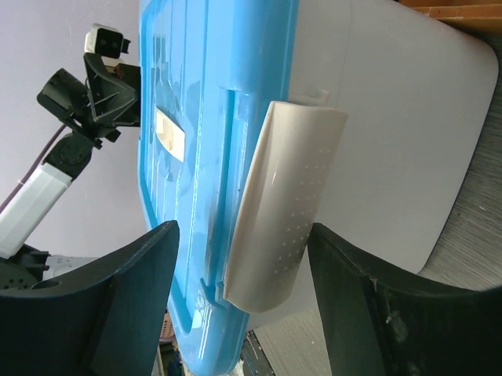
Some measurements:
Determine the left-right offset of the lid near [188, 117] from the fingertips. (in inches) 1.1 in to the left
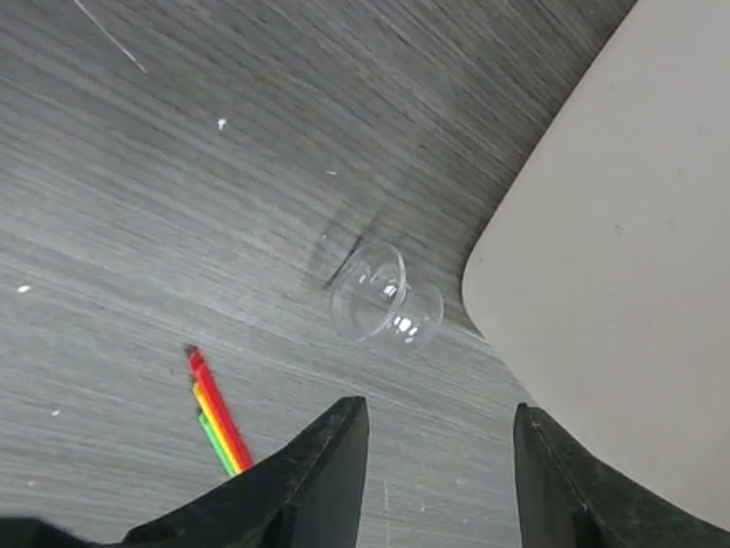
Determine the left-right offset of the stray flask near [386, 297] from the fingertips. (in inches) 0.8 in to the left
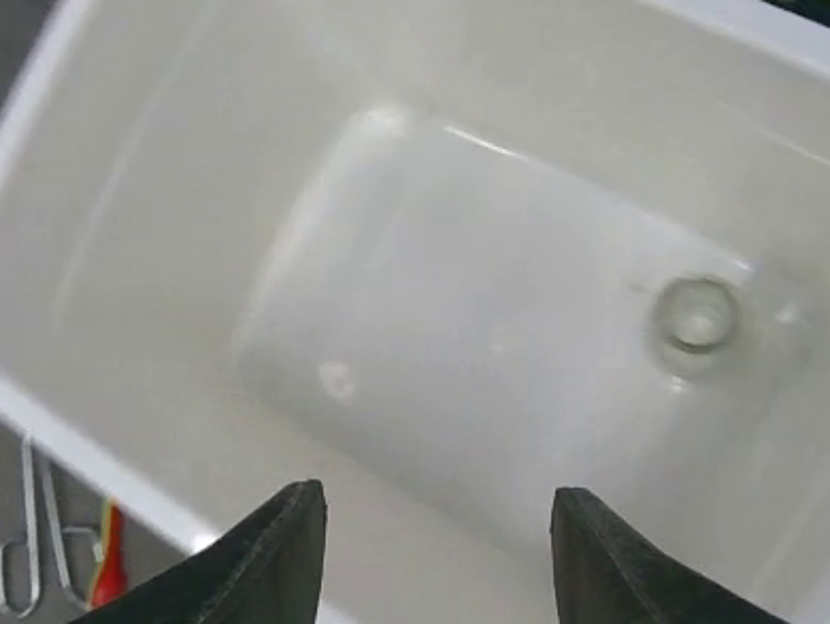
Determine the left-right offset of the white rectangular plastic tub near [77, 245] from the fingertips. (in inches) 6.1 in to the left
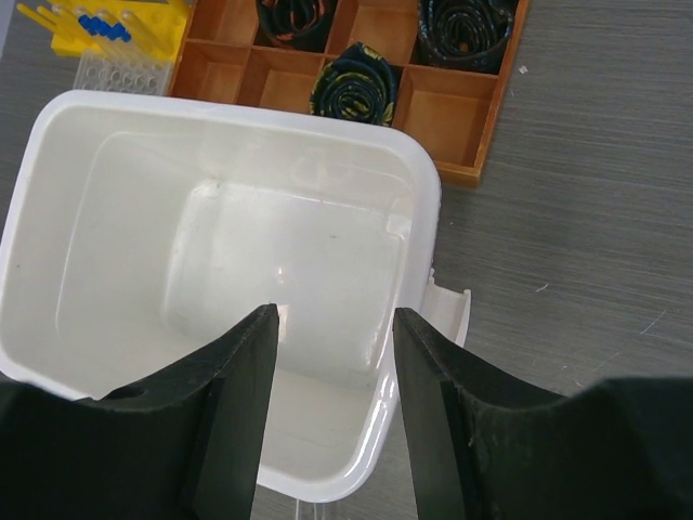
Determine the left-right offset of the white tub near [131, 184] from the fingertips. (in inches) 8.2 in to the left
